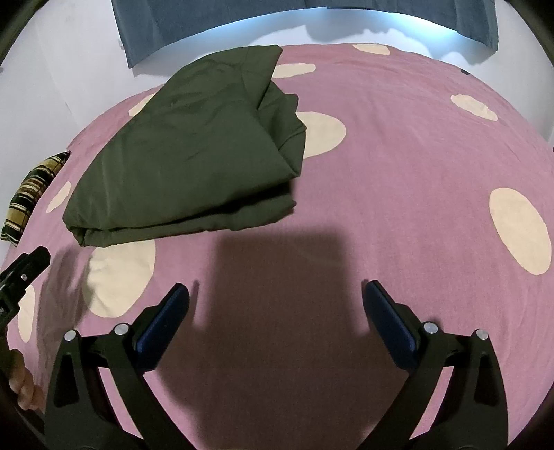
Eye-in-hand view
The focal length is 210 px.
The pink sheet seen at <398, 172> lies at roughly 15 cm from the camera.
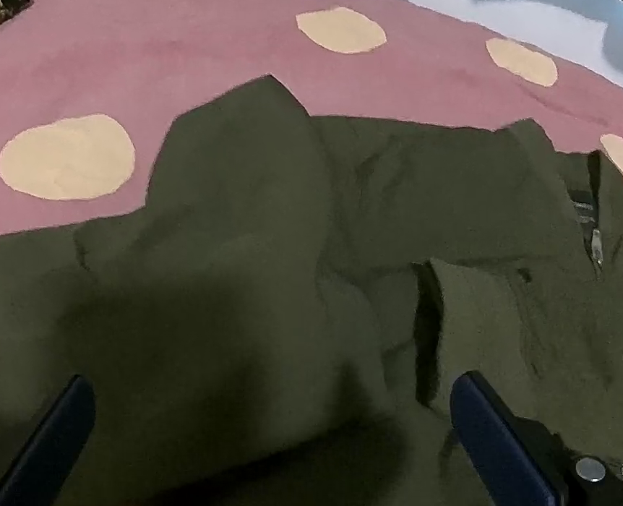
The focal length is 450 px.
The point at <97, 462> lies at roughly 14 cm from the camera.
